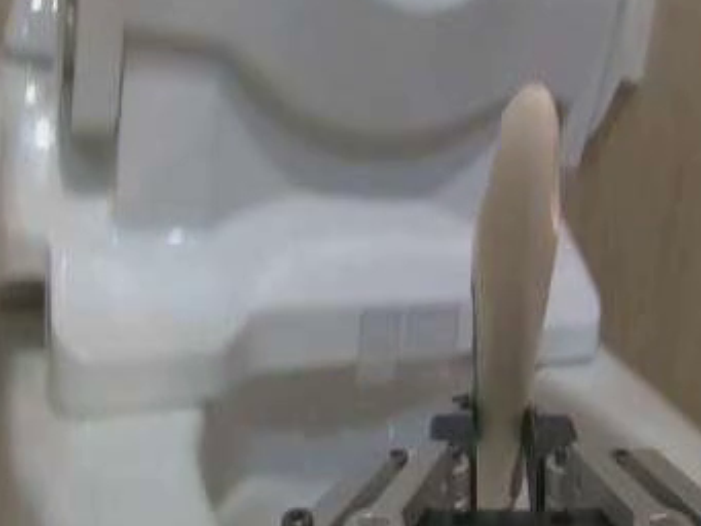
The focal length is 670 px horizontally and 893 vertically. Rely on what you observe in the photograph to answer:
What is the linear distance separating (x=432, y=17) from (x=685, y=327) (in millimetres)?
541

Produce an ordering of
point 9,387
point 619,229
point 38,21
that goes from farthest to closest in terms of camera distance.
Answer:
point 619,229
point 38,21
point 9,387

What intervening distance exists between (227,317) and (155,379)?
0.045m

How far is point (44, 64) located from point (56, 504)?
28.2 cm

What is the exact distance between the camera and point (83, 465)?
307 millimetres

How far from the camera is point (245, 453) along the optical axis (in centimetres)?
42.8

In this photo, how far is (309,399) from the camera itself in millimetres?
426

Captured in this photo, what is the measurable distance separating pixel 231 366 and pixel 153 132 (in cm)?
10.5

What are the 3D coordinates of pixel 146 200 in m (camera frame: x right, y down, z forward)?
(-0.108, -0.026, 0.385)

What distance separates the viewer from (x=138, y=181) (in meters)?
0.383

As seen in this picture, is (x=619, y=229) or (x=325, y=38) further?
(x=619, y=229)

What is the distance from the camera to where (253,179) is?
1.353ft

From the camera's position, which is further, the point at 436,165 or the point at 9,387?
the point at 436,165

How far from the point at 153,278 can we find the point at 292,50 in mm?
123

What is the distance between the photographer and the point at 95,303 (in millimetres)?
346

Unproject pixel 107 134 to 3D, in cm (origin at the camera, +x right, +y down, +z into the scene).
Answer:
(-12.8, -5.2, 38.5)

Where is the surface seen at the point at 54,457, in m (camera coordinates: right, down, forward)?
(-0.122, 0.061, 0.308)

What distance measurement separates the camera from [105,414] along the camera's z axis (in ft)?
1.086

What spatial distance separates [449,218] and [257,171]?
143mm

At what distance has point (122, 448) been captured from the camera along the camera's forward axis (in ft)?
1.042

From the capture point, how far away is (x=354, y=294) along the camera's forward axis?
407 millimetres

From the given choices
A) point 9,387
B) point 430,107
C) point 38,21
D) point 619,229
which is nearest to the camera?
point 9,387

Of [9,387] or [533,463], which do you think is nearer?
[533,463]
